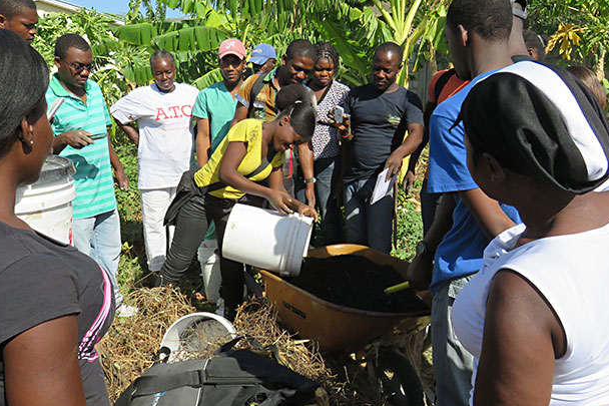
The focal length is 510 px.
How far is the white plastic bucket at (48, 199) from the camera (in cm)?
224.2
